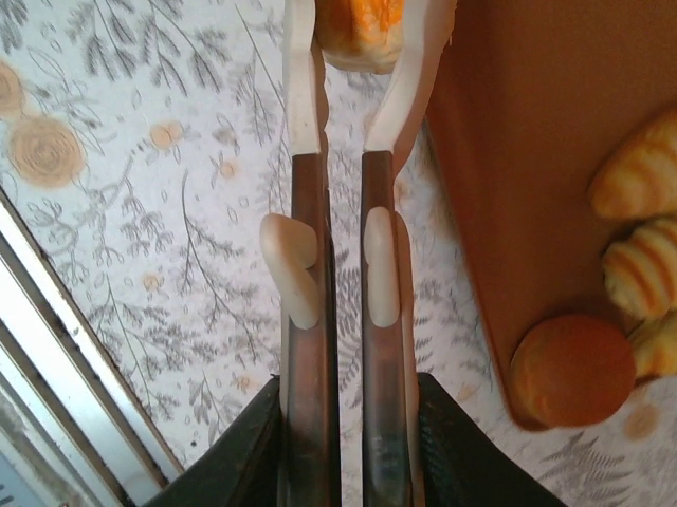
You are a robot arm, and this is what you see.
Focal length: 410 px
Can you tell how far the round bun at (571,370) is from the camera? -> 11.5 in or so.
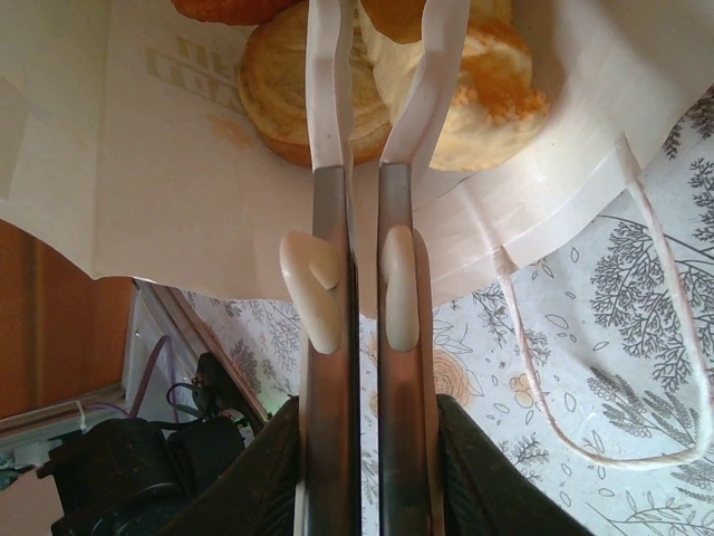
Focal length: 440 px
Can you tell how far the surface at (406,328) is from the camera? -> 3.0 in or so.
